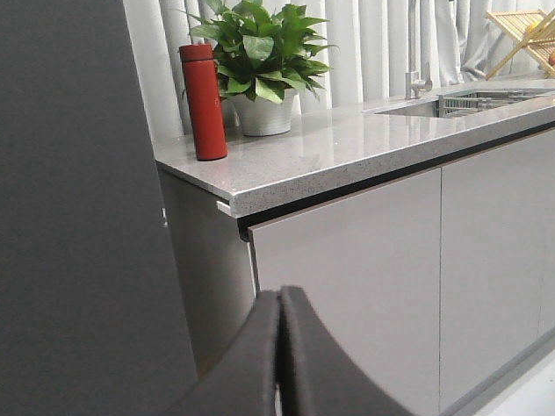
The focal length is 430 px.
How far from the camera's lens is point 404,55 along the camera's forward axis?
64.63 inches

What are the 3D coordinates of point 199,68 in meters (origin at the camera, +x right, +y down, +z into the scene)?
(-0.149, -0.266, 0.821)

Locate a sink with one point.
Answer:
(488, 102)

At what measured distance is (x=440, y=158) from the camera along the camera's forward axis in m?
0.933

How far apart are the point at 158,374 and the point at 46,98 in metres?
0.409

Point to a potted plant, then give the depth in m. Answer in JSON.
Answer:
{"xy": [261, 59], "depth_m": 0.937}

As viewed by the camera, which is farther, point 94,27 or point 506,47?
point 506,47

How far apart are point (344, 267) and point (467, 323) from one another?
494 mm

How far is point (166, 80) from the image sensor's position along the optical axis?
1203 mm

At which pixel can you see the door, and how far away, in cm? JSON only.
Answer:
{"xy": [76, 218], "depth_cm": 53.1}

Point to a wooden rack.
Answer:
[528,33]

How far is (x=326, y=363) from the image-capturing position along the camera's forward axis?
0.253ft

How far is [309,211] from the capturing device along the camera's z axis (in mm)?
740

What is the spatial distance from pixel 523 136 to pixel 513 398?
2.533 feet

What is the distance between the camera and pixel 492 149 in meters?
0.999

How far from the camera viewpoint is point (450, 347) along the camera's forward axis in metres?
1.089

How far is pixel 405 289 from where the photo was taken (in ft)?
3.093

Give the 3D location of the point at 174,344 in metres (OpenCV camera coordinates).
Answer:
(-0.154, 0.204, 0.651)

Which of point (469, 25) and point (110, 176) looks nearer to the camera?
point (110, 176)

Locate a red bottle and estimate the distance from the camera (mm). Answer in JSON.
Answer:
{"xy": [203, 103], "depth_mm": 846}

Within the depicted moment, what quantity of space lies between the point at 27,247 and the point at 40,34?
24.0 cm

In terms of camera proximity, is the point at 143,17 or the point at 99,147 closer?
the point at 99,147
